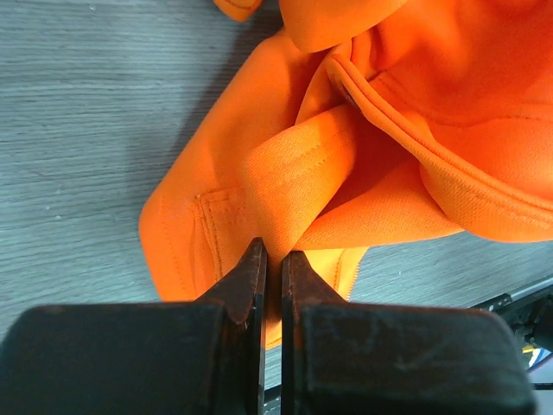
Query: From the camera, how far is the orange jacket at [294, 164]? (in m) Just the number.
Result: 0.124
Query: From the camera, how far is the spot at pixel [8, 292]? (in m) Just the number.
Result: 0.169
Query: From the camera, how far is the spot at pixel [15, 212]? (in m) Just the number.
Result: 0.161
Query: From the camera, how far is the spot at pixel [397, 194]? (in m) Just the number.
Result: 0.128
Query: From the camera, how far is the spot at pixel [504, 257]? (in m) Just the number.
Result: 0.369
